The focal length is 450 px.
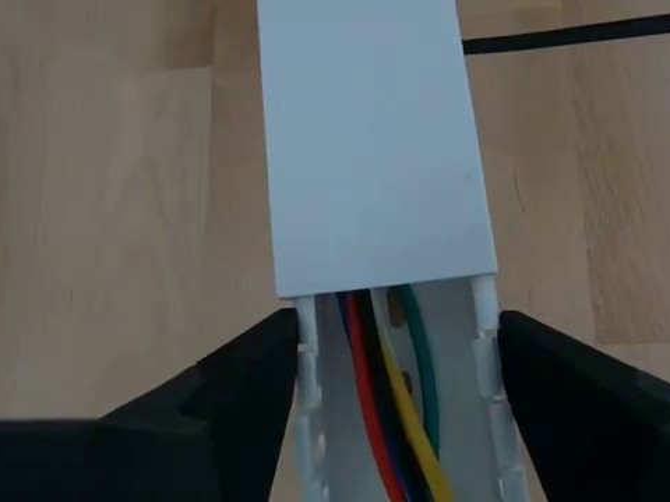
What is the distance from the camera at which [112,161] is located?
0.599 feet

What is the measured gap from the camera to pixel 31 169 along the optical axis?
0.616ft

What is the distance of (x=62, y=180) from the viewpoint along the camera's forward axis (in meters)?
0.185

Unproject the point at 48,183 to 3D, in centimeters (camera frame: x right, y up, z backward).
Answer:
(-11.5, 2.7, -18.5)

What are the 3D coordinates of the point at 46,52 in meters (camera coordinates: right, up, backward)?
(-0.124, 0.085, -0.198)

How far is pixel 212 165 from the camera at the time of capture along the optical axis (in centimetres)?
17.5

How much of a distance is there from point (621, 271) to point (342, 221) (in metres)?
0.100

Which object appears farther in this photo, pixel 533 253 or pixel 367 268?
pixel 533 253

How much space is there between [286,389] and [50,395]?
0.395 ft

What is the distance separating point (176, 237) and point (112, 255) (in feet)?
0.086

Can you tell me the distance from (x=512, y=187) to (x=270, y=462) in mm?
119

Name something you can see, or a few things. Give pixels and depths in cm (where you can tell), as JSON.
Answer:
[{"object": "white channel", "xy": [371, 140], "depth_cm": 10.5}, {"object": "cables", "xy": [388, 405]}]

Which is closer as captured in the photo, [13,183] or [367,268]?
[367,268]

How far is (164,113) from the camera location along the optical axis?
18.3 centimetres

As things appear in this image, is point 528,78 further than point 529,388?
Yes

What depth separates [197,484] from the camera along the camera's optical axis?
55 millimetres

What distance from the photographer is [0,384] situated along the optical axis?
0.558ft

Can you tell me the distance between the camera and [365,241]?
103 millimetres
